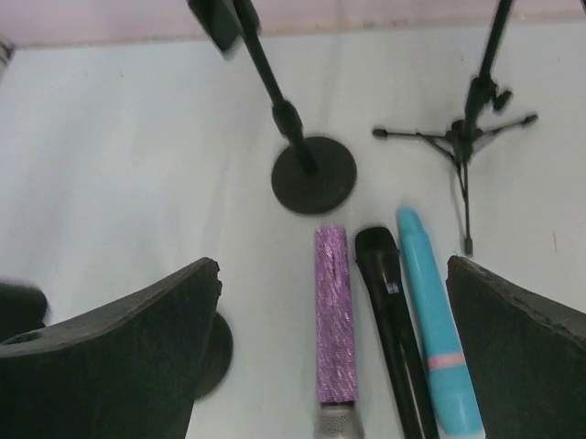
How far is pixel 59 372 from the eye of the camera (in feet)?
0.222

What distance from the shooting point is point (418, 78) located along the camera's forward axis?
0.518 metres

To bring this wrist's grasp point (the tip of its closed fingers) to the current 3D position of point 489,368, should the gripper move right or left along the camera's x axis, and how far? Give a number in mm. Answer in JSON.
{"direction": "right", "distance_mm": 40}

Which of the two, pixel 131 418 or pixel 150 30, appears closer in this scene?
pixel 131 418

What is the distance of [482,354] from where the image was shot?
0.109 metres

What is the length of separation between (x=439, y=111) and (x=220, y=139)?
0.299 meters

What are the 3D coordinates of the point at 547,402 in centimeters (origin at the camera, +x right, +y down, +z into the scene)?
(5.2, 3.8, 7.5)

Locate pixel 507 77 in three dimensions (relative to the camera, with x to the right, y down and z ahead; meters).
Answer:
(0.280, -0.186, 0.485)

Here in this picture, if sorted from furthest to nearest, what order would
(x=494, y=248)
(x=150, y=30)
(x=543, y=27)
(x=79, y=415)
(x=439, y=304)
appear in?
(x=150, y=30)
(x=543, y=27)
(x=494, y=248)
(x=439, y=304)
(x=79, y=415)

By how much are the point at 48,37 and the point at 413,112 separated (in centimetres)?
65.2

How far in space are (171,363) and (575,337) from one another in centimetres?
9.7

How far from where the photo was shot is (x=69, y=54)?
70.5 cm

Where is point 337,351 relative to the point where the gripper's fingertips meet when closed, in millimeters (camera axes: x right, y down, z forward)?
(30, 115, 244)

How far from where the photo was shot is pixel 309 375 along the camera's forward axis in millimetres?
423

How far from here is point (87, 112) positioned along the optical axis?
645 millimetres

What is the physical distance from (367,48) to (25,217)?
0.546 meters

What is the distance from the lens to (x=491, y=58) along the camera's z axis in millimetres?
293

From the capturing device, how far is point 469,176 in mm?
454

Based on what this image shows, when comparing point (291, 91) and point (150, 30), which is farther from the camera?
point (150, 30)

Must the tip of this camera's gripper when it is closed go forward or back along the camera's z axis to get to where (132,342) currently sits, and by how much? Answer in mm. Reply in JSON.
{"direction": "back", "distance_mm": 59}

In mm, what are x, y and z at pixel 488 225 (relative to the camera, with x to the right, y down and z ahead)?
(223, 7, 427)

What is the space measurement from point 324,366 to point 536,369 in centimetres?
33.4

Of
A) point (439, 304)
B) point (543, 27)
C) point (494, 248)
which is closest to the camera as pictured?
point (439, 304)

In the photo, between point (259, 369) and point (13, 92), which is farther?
point (13, 92)

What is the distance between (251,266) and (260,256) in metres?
0.016

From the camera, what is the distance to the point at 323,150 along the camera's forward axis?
49.7 cm

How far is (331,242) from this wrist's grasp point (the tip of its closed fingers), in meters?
0.286
